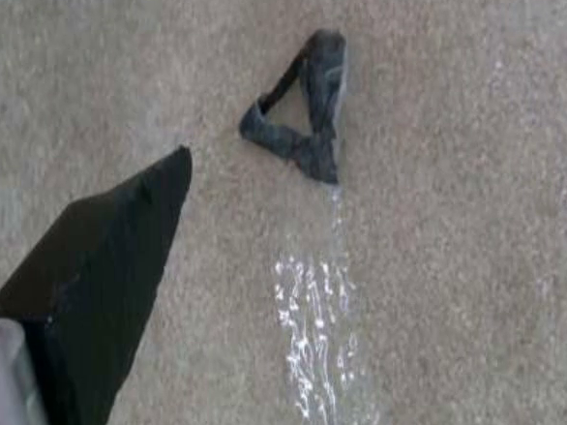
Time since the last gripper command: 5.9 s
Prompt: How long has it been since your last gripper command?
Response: 5.9 s

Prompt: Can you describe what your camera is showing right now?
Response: I'm looking at a speckled, beige-grey surface. A dark, crumpled loop bent into a triangle lies near the top, with a clear, shiny strip just below it. A black, pointed gripper finger comes in from the left.

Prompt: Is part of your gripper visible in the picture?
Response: Yes, it is.

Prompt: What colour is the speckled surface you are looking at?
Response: Greyish beige

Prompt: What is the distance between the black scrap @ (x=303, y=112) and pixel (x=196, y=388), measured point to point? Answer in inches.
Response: The black scrap @ (x=303, y=112) and pixel (x=196, y=388) are 4.9 inches apart.

